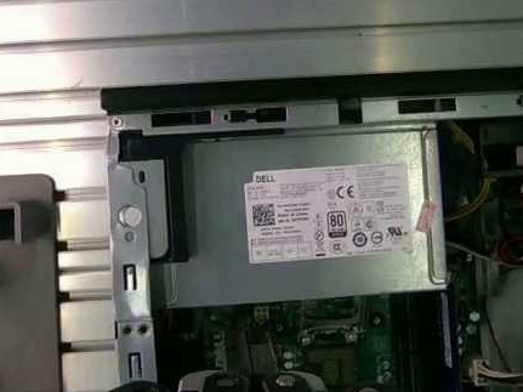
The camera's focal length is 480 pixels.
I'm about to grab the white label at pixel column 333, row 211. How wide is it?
42mm

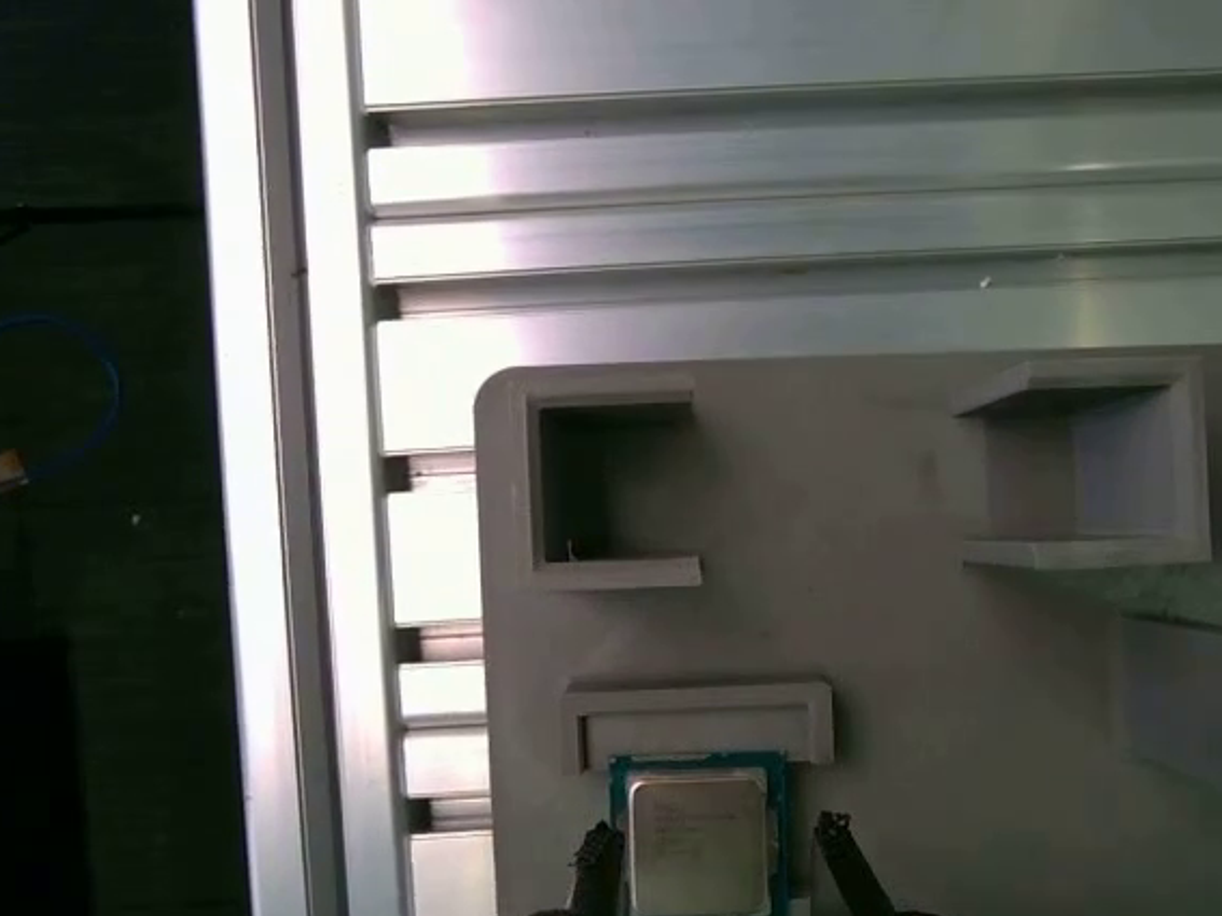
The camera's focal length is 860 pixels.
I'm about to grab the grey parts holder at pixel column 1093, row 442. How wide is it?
47mm

